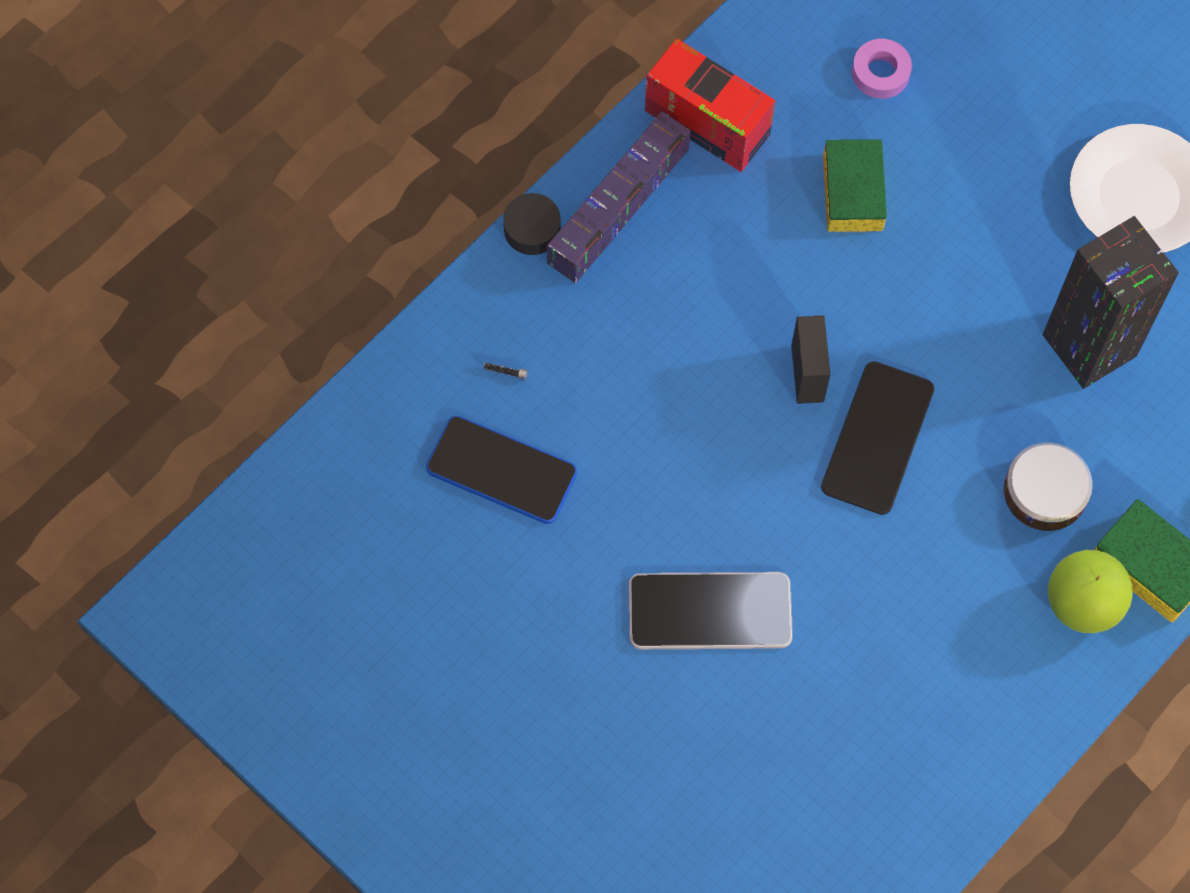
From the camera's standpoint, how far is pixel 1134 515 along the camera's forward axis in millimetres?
2711

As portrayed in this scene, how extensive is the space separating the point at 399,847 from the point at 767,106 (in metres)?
0.848

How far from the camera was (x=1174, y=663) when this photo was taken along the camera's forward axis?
131.88 inches

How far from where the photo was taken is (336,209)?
355.9cm

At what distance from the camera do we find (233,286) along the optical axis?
11.545 feet

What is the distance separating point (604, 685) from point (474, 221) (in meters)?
1.033

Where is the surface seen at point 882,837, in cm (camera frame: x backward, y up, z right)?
(-263.0, -37.8, 27.7)

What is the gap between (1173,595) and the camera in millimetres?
2681

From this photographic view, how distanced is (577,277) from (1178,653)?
1.002 meters

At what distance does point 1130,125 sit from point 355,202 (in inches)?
43.68

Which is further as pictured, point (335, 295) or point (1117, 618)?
point (335, 295)

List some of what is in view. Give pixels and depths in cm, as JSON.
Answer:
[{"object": "bolt", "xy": [507, 371], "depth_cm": 279.1}, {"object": "sponge", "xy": [1151, 558], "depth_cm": 269.5}]

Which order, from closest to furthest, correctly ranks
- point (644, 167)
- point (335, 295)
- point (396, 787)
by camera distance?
point (396, 787), point (644, 167), point (335, 295)

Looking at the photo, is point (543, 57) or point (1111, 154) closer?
point (1111, 154)

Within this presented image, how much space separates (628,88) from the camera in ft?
11.899

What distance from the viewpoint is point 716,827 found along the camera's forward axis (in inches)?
103.65

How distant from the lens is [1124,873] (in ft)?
10.682

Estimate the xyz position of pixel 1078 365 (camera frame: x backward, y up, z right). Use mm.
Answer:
(-2776, 82, 492)
